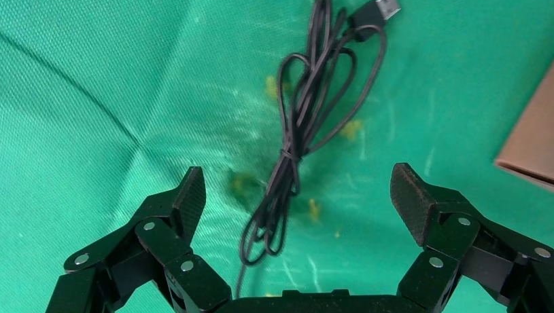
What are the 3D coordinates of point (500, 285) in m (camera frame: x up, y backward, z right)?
(-0.041, -0.093, 0.071)

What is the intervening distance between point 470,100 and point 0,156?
287 mm

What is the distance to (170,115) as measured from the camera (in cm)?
16.1

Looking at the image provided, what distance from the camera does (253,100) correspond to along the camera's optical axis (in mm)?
170

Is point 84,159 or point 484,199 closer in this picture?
point 84,159

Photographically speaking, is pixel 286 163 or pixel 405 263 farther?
pixel 405 263

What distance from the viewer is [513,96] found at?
219 millimetres

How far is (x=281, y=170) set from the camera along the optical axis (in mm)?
176

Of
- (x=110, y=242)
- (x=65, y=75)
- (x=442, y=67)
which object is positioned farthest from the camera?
(x=442, y=67)

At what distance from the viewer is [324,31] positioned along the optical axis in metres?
0.161

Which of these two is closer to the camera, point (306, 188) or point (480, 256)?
point (480, 256)

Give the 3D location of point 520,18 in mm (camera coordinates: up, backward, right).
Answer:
(93, -198, 164)

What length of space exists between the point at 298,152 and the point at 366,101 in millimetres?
57

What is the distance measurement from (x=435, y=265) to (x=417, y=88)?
0.484 ft

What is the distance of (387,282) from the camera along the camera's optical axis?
0.249 m

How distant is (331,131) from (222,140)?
6.8cm

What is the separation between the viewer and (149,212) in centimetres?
10.8

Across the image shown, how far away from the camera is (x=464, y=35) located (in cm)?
19.2

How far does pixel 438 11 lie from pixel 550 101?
11.3 cm

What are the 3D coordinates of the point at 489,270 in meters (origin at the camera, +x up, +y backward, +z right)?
(-0.037, -0.094, 0.069)

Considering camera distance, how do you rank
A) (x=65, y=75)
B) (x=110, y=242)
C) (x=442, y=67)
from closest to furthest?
(x=110, y=242) < (x=65, y=75) < (x=442, y=67)

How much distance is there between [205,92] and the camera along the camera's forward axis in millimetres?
162

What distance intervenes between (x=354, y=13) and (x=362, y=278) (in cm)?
19.7
